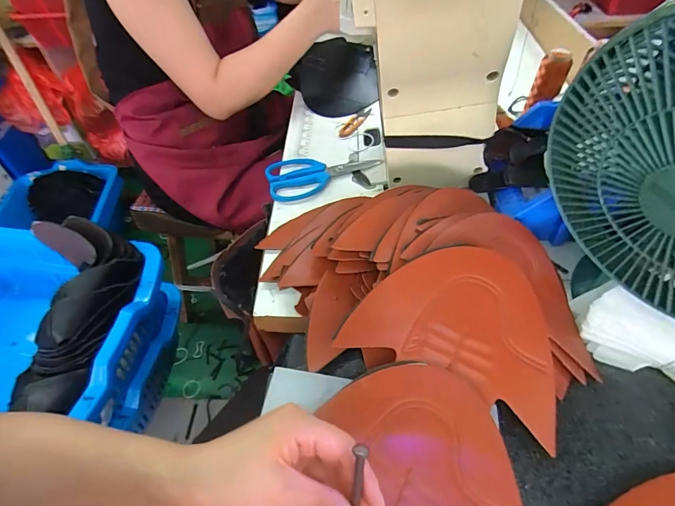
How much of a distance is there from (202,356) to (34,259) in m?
0.56

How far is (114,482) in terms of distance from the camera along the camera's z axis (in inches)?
9.83

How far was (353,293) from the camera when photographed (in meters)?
0.41

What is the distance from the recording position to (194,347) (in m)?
1.24

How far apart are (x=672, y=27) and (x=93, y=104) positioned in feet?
5.94

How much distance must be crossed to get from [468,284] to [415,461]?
0.540 feet

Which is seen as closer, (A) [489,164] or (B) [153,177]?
(A) [489,164]

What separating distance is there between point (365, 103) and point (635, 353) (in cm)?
57.6

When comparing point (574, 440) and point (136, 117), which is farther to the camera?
point (136, 117)

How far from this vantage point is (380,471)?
0.30 metres

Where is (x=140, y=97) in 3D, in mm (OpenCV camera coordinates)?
(-378, -297, 723)

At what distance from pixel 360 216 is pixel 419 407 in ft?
0.67

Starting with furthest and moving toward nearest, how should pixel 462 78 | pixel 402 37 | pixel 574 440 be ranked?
pixel 462 78
pixel 402 37
pixel 574 440

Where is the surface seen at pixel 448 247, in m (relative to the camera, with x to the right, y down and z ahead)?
(0.109, -0.005, 0.390)

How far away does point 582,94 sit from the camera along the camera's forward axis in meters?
0.31

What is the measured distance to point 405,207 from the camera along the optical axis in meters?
0.43

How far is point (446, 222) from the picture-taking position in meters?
0.42

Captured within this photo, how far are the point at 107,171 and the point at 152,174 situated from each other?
88.5cm

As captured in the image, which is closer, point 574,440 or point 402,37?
point 574,440

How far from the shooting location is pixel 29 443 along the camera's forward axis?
10.78 inches

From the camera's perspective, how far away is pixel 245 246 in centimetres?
61.6

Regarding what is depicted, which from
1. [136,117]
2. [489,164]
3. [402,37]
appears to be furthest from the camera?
[136,117]

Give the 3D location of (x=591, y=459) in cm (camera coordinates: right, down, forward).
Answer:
(21.2, 17.4, 33.8)
